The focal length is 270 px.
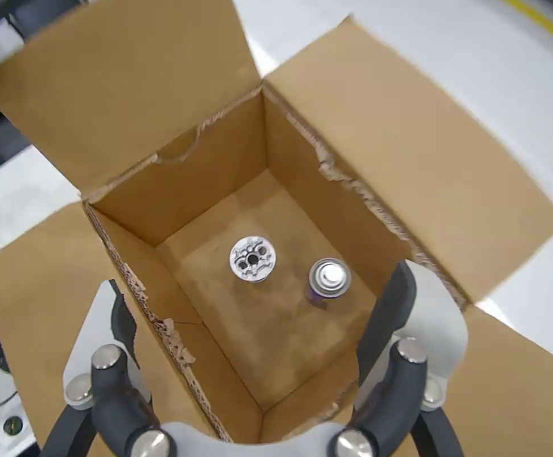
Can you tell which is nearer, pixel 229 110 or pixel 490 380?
pixel 490 380

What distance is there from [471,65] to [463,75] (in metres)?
0.089

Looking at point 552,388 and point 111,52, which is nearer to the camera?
point 552,388

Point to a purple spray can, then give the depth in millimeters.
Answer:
(328, 277), 287 millimeters

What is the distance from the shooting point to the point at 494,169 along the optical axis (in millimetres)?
257

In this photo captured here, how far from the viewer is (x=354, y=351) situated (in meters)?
0.339

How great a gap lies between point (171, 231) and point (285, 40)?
142.9cm

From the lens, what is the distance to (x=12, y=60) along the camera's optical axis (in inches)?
7.99

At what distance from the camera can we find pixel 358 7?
1528 millimetres

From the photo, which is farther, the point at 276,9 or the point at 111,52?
the point at 276,9

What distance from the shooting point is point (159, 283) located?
306mm

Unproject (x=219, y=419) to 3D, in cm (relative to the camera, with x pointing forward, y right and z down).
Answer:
(21.3, -4.8, 16.0)

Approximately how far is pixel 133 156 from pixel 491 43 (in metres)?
1.927

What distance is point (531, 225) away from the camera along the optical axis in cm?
24.0

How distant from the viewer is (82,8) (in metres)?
0.217

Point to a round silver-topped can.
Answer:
(254, 257)

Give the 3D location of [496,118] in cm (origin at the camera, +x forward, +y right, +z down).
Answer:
(125.8, 100.4, -50.0)

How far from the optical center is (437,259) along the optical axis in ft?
0.783

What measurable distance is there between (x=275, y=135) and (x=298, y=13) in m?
1.566
